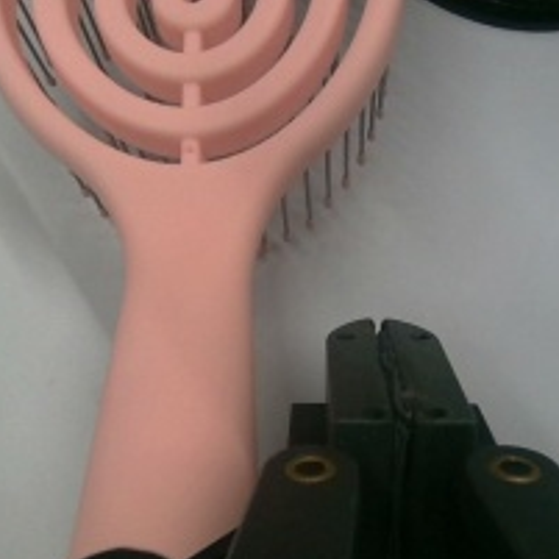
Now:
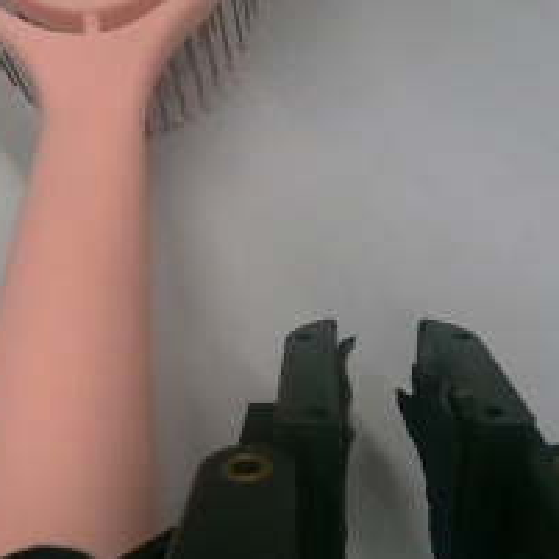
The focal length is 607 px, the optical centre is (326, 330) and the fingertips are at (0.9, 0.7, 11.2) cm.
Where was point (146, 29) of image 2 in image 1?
[260, 160]
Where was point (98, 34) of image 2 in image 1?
[199, 164]
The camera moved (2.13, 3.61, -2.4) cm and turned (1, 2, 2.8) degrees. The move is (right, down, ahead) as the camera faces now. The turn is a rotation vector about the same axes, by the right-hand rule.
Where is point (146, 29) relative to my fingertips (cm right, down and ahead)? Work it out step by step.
Match in image 1: (260, 160)
Lens distortion: small
Without the rotation = (260, 160) rotated by (-1, -2, -2.8) degrees = (231, 175)
Disparity in y = 175 − 29 = 146 px
Pixels from centre = 175 − 330 = -155 px
Depth = (focal length × move down − pixels from centre × move ahead) / disparity = (607 × 3.61 − (-155) × (-2.4)) / 146 = (2191.27 − 372) / 146 = 1819.27 / 146 = 12.5 cm
Right of the camera = (x − centre x) × depth / focal length = (146 − 326) × 12.5 / 607 = -3.7 cm
Down from the camera = (y − centre y) × depth / focal length = (29 − 330) × 12.5 / 607 = -6.2 cm
From the fingertips = (right, down, depth) − fingertips = (-3.7, -6.2, 12.5) − (0.9, 0.7, 11.2) = (-4.6, -6.9, 1.3) cm
Would the fingertips close on that exact spot? no
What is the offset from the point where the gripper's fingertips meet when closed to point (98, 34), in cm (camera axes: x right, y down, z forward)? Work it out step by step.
Match in image 1: (199, 164)
Lens distortion: small
Without the rotation = (199, 164) rotated by (-1, -2, -2.8) degrees = (170, 181)
Disparity in y = 181 − 34 = 147 px
Pixels from centre = 181 − 330 = -149 px
Depth = (focal length × move down − pixels from centre × move ahead) / disparity = (607 × 3.61 − (-149) × (-2.4)) / 147 = (2191.27 − 357.6) / 147 = 1833.67 / 147 = 12.5 cm
Right of the camera = (x − centre x) × depth / focal length = (98 − 326) × 12.5 / 607 = -4.7 cm
Down from the camera = (y − centre y) × depth / focal length = (34 − 330) × 12.5 / 607 = -6.1 cm
From the fingertips = (right, down, depth) − fingertips = (-4.7, -6.1, 12.5) − (0.9, 0.7, 11.2) = (-5.6, -6.8, 1.3) cm
Would the fingertips close on that exact spot? no
